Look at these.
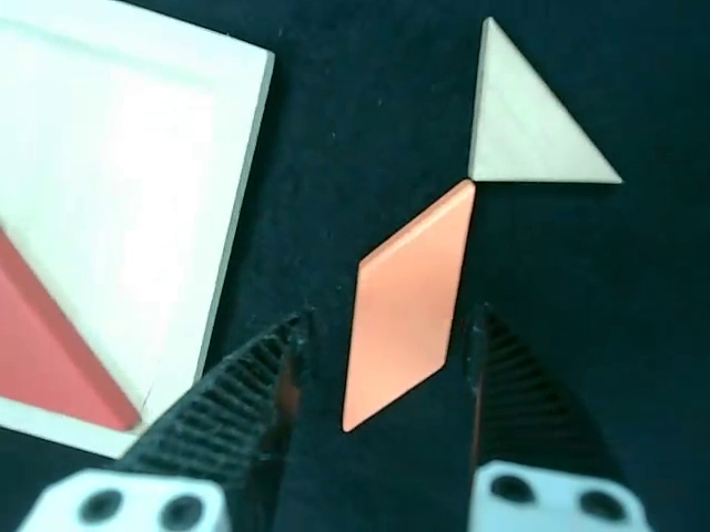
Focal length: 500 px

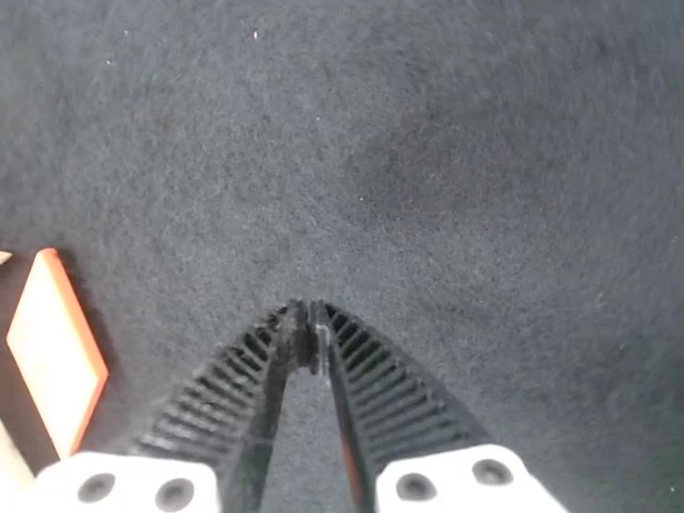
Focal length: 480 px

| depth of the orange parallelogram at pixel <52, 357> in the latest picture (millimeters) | 167 |
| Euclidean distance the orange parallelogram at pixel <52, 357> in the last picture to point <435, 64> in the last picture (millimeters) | 159 |
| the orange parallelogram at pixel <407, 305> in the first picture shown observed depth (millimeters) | 138 |
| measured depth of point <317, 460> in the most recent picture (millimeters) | 174 |
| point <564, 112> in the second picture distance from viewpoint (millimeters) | 148 |
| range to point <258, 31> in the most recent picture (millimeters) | 151 |
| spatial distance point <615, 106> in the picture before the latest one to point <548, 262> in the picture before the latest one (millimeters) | 42 |
